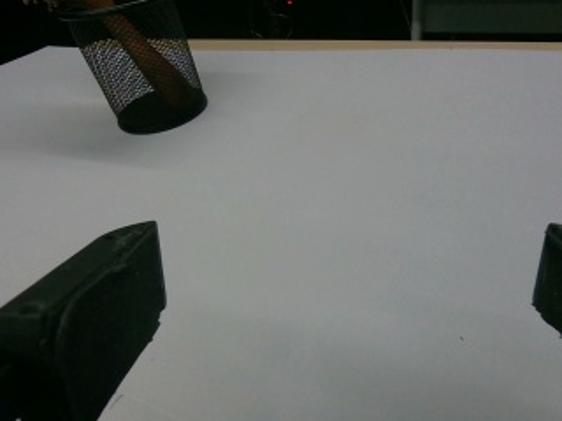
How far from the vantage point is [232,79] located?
400mm

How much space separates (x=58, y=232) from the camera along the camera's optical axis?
0.826ft

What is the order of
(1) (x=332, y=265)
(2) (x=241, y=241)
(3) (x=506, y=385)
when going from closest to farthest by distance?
(3) (x=506, y=385) < (1) (x=332, y=265) < (2) (x=241, y=241)

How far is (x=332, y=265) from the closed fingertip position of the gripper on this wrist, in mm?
82

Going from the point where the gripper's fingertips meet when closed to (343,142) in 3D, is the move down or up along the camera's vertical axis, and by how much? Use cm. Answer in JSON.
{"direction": "up", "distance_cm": 5.7}

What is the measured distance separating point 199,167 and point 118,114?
0.359 feet

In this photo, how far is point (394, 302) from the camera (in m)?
0.167

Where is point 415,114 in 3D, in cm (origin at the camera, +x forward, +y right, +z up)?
(28.6, 10.4, 7.4)

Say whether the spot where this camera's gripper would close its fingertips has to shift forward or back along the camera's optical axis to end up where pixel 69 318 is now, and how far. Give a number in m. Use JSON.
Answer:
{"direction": "back", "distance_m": 0.056}

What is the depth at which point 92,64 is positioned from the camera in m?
0.308

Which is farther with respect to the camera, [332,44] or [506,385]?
[332,44]

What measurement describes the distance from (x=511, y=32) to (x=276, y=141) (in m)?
1.572

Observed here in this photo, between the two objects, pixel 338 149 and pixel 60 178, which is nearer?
pixel 338 149

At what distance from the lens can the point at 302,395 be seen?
145 mm

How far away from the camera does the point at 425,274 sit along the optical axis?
17.5 centimetres

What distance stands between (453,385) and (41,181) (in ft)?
1.023

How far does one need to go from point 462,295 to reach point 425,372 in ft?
0.135

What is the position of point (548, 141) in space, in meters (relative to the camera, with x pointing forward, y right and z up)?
(0.233, 0.174, 0.045)

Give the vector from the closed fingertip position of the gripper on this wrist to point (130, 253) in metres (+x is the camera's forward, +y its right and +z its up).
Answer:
(-0.041, -0.045, 0.001)

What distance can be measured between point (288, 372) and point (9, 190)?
0.879 ft

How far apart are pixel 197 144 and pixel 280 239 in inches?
5.32

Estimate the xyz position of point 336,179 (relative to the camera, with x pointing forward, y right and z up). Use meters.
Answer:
(0.242, 0.036, 0.020)

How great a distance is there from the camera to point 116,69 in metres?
0.302

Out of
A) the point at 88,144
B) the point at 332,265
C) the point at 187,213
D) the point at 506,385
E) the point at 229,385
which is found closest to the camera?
the point at 506,385

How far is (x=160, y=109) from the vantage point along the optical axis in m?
0.327

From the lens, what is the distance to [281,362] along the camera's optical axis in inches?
6.18

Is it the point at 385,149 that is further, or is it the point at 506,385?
the point at 385,149
